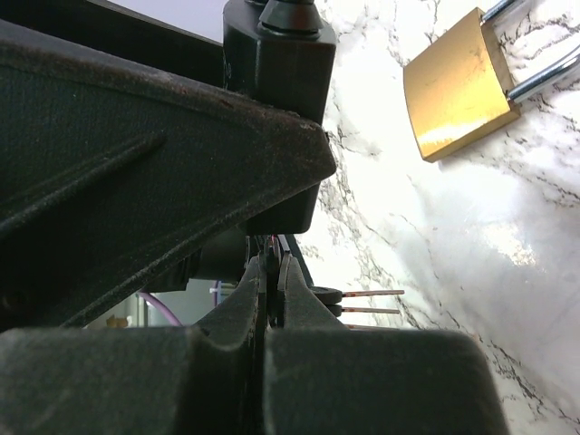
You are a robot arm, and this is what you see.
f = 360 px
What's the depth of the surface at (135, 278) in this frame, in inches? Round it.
around 3 inches
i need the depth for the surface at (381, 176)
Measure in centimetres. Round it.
around 25 centimetres
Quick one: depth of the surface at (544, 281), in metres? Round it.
around 0.15 metres
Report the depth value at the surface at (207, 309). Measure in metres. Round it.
around 0.50 metres
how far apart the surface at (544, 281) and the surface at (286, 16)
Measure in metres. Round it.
around 0.15 metres
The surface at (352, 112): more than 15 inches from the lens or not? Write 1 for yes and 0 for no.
0
